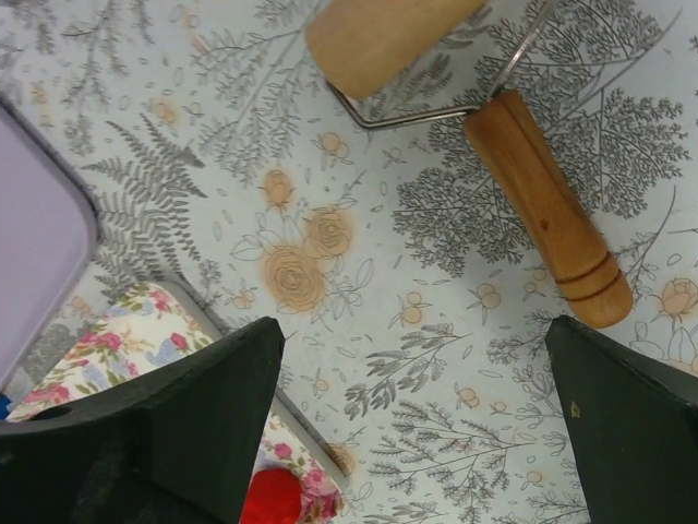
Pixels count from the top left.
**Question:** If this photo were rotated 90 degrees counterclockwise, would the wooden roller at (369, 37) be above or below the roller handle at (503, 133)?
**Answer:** below

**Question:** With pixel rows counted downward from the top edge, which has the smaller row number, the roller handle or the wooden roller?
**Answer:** the wooden roller

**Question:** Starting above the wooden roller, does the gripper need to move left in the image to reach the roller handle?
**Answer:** no

